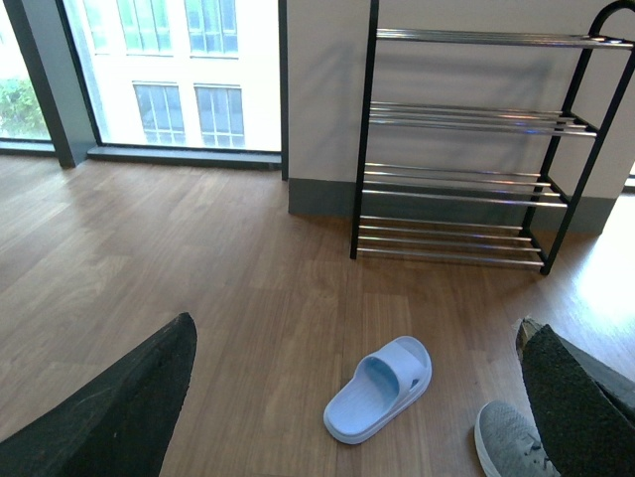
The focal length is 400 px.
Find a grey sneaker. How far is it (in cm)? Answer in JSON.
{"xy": [510, 451], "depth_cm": 55.4}
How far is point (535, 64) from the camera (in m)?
0.90
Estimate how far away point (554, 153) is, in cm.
101.6
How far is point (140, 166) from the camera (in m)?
1.50
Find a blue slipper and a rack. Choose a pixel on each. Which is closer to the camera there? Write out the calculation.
Blue slipper: at (391, 378), depth ≈ 66.4 cm
Rack: at (506, 243), depth ≈ 104.2 cm
Comparison: 66.4 < 104.2
Closer to the camera: blue slipper
